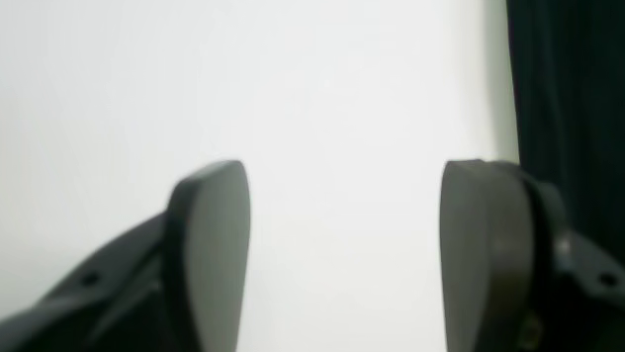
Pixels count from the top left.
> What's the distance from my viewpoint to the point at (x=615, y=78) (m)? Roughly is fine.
0.20 m
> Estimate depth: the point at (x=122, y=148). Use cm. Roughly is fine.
29 cm
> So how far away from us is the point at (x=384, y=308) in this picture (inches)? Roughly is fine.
8 in
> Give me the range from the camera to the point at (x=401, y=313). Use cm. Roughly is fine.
21 cm
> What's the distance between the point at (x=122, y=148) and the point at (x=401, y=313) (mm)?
169 mm
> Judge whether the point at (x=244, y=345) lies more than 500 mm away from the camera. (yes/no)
no
